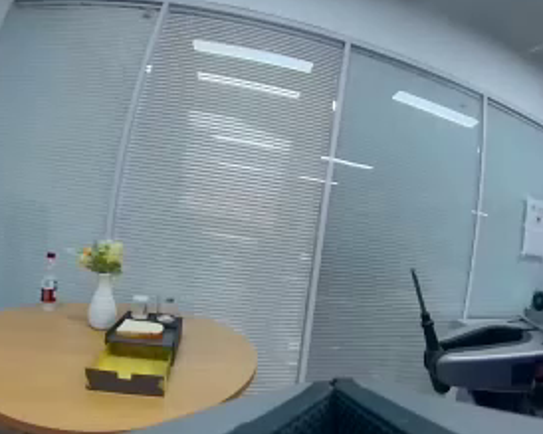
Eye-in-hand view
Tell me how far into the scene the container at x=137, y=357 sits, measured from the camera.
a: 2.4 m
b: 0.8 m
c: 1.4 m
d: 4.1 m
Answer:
b
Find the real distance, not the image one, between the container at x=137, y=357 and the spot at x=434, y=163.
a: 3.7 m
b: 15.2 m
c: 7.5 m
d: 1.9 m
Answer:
d
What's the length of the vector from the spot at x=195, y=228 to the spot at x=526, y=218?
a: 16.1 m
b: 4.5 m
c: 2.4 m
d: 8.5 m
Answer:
c
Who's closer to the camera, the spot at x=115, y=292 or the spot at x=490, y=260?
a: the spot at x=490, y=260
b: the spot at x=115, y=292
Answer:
b
